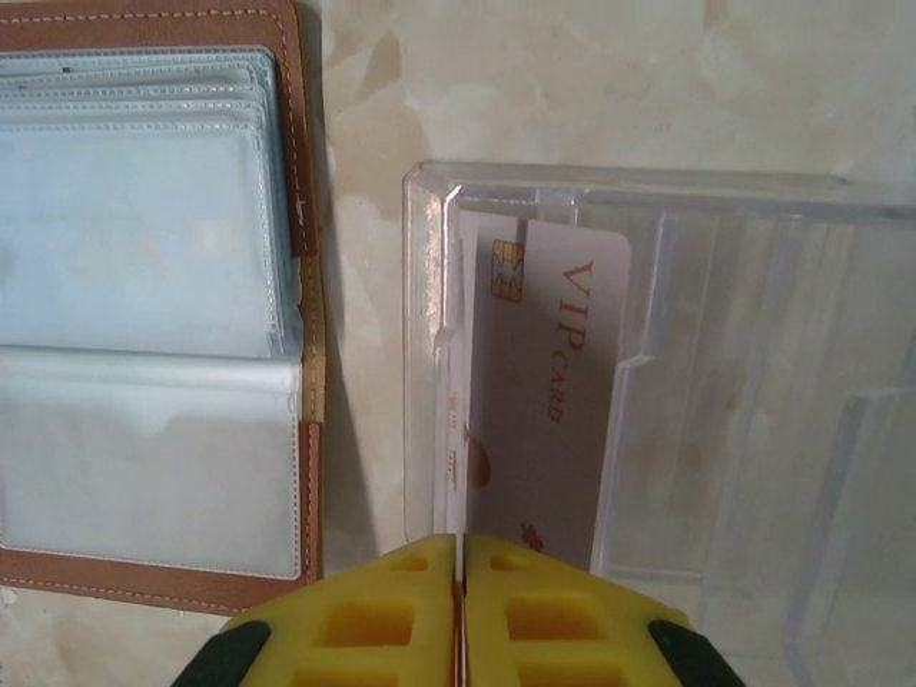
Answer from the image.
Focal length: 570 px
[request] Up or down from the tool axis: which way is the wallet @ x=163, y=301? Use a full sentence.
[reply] In the end effector's frame, pointing straight at the wallet @ x=163, y=301 requires the gripper to move up.
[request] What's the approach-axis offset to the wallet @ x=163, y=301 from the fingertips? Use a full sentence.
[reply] For the fingertips to be even with the wallet @ x=163, y=301, the arm must advance 59 mm.
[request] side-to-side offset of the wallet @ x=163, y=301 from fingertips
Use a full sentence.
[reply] The left-right offset of the wallet @ x=163, y=301 with respect to the end effector is 72 mm to the left.
